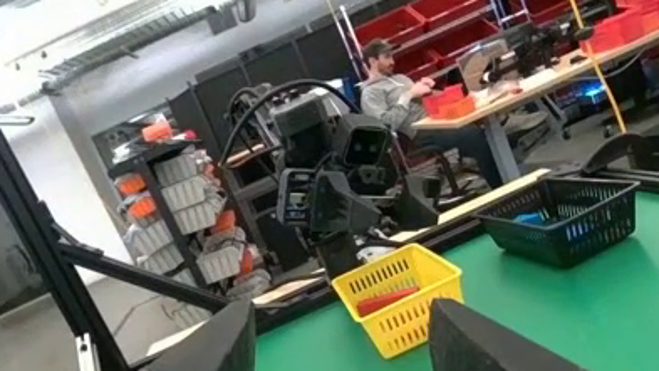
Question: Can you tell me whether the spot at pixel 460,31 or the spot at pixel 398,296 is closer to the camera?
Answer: The spot at pixel 398,296 is closer.

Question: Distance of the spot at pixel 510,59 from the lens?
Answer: Estimated at 261.2 cm.

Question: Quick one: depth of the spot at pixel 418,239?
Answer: The camera is 79.2 cm from the spot at pixel 418,239.

